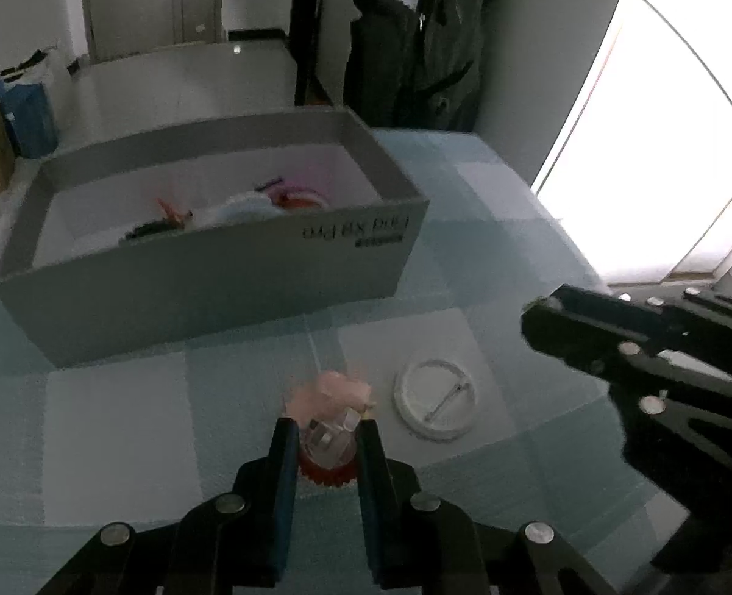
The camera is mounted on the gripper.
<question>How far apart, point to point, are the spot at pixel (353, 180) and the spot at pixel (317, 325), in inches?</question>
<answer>3.5 in</answer>
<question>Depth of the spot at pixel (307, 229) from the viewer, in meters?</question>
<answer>0.139 m</answer>
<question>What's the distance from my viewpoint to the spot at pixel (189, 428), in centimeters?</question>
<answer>13.3 cm</answer>
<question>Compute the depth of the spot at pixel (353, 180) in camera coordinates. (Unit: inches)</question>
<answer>8.2 in</answer>
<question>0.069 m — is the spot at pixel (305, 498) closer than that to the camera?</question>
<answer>no</answer>
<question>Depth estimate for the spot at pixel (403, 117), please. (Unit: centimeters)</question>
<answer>48.6 cm</answer>
